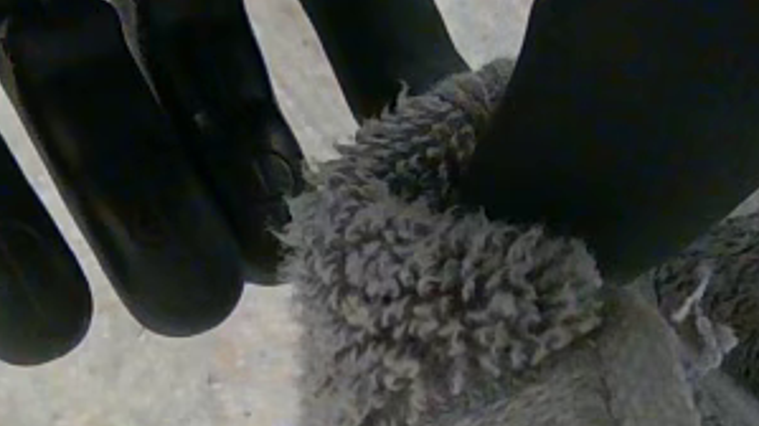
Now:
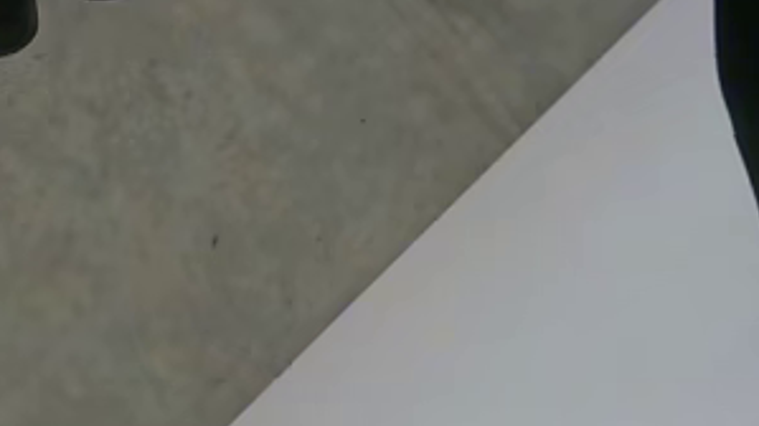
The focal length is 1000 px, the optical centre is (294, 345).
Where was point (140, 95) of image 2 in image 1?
[195, 411]
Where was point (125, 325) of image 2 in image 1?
out of view
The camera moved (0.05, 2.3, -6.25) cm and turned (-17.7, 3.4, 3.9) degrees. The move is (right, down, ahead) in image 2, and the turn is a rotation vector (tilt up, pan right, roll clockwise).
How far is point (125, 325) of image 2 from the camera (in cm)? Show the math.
In image 1: out of view, so can't triangulate
Depth: about 67.6 cm
